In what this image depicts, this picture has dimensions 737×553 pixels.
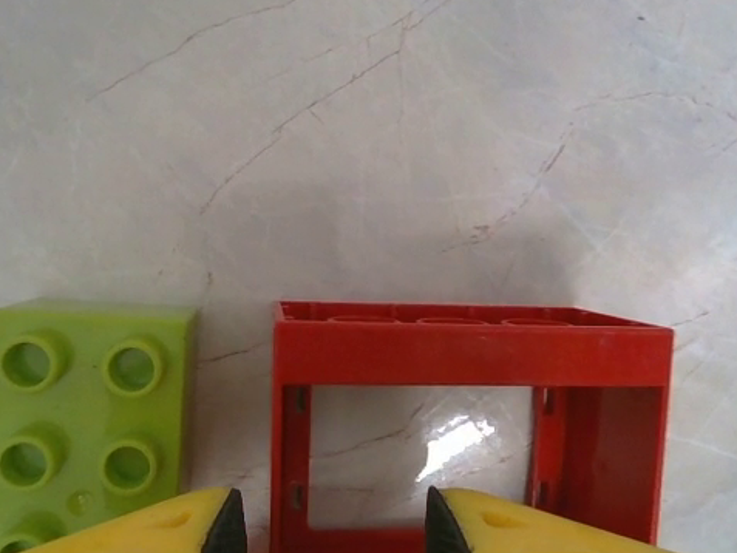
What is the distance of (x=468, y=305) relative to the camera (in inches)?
4.96

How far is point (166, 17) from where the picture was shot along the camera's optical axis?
0.368 feet

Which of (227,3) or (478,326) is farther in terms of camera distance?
(227,3)

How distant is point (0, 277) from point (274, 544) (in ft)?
0.232

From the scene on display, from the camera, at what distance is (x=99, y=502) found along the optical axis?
97mm

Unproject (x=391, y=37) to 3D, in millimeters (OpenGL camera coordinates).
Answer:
(4, 47, -120)

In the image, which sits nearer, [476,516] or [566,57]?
[476,516]

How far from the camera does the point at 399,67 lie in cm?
12.1

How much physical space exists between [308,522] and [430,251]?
0.201 ft

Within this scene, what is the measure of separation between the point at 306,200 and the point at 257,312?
0.024m

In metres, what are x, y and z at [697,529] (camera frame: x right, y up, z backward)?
(0.074, -0.057, -0.139)

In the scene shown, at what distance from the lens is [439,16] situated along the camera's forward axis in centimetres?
12.1

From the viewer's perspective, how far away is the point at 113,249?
11.3 centimetres

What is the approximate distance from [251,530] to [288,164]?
0.243 feet

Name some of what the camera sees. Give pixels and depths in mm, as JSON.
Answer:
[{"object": "open red frame lego", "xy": [472, 382], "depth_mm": 92}, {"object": "lime green lego", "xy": [78, 428], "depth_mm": 96}]

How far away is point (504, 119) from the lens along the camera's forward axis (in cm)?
12.5

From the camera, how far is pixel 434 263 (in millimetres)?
124
